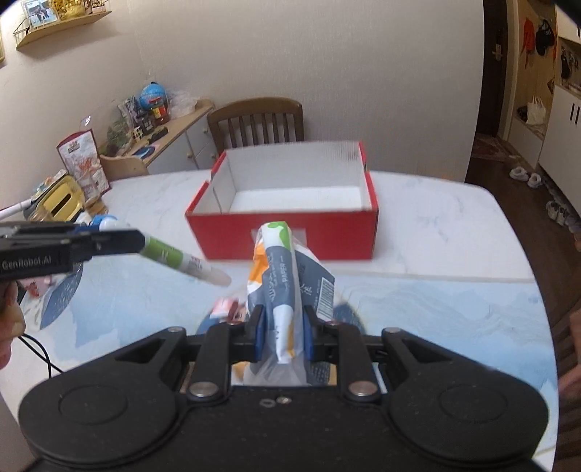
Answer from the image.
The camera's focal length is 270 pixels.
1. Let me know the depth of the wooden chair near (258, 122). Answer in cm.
120cm
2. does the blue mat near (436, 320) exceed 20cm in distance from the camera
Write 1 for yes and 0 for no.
1
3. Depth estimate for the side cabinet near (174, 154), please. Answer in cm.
94cm
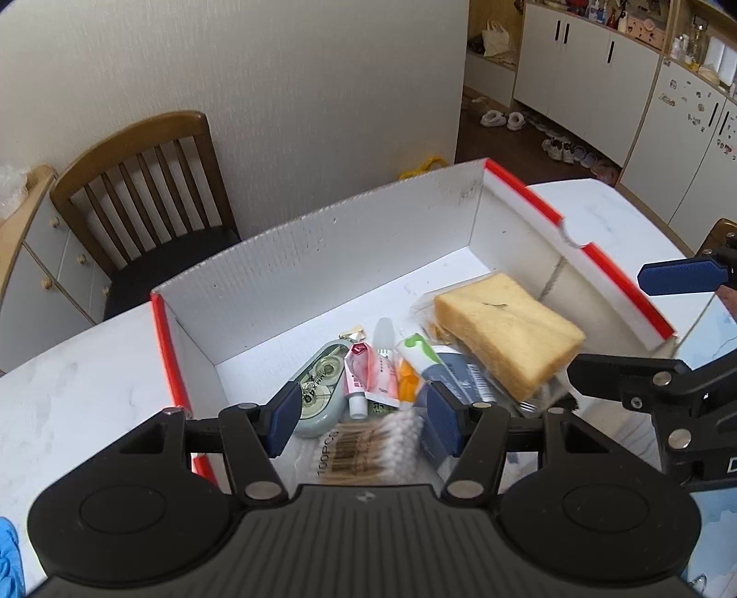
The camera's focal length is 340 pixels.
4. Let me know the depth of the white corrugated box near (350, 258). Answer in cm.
27cm
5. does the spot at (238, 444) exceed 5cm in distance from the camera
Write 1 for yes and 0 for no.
1
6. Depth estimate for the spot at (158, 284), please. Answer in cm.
78cm
